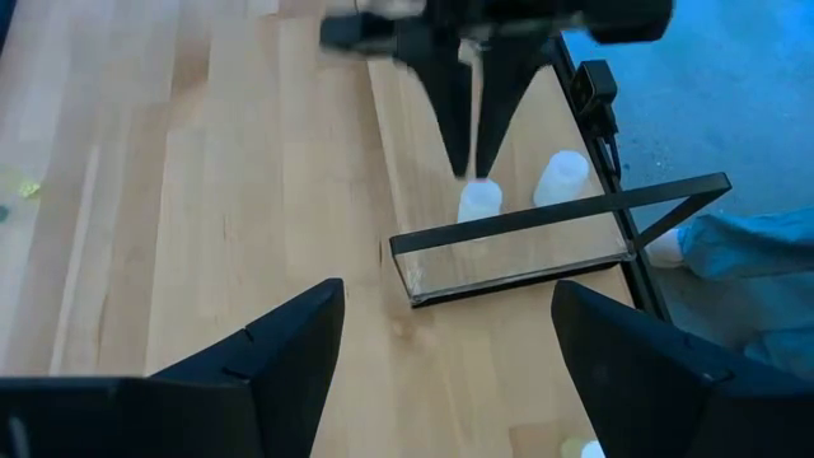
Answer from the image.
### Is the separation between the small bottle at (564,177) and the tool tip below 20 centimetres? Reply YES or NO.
NO

